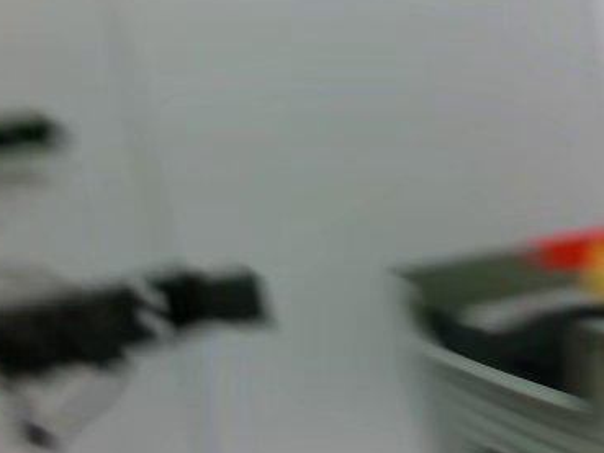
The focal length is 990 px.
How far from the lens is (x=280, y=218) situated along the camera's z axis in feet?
2.36

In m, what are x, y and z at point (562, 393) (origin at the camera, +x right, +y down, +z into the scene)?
(0.109, 0.070, 0.417)

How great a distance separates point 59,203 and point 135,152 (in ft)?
0.20

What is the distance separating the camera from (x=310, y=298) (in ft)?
2.40

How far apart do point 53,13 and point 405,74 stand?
0.26 m

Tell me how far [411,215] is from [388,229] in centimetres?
2.2

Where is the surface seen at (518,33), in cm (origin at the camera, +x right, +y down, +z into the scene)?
(16.8, -15.1, 77.5)

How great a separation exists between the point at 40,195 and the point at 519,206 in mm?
368

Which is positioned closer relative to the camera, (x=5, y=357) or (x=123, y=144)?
(x=5, y=357)

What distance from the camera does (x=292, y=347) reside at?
72.8 cm

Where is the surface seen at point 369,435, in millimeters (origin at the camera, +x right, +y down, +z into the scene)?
(51, 159, 751)

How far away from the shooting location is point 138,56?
68.2 cm

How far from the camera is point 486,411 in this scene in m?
0.49

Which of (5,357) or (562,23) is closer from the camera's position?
(5,357)

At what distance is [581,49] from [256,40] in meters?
0.27

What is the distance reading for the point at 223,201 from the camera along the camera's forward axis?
70.6cm

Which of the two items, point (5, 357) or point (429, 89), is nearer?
point (5, 357)

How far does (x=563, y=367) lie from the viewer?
41.1 centimetres

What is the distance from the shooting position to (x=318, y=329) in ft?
2.41

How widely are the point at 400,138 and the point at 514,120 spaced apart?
9.9 cm

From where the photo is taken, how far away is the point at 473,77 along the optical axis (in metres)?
0.77
